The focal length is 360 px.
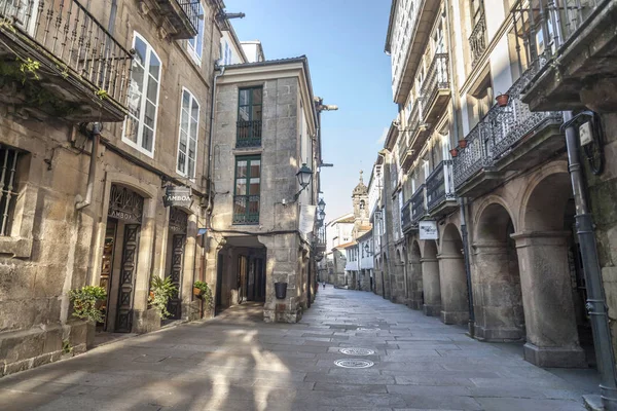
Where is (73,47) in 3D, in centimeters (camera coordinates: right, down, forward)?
(-420, -282, 637)

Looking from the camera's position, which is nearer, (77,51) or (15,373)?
(15,373)

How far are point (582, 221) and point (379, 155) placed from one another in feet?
79.9

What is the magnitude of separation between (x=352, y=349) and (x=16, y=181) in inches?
263

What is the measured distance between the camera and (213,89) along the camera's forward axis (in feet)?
43.5

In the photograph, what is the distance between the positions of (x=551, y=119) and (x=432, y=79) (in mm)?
7862

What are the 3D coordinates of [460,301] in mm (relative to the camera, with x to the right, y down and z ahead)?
(4873, 3089, 11445)

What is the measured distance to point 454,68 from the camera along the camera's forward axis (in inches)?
421

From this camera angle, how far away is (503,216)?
28.2 ft

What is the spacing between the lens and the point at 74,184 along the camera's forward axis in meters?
6.54

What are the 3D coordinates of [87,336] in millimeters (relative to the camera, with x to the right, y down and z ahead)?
(-4175, 2482, 6742)

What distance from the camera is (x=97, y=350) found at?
6746 mm

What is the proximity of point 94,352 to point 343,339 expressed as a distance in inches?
207

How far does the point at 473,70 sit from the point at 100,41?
8.78m

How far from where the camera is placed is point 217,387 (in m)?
4.80

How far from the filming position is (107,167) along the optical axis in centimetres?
741

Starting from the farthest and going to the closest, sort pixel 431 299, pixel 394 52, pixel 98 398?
pixel 394 52
pixel 431 299
pixel 98 398

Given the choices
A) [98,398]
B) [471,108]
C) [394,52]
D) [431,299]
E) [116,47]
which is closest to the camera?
[98,398]

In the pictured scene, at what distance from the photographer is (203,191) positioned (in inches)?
473

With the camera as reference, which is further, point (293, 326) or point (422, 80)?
point (422, 80)

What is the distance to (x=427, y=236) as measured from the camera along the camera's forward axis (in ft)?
38.7

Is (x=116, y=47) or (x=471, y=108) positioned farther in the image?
(x=471, y=108)

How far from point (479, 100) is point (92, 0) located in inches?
371
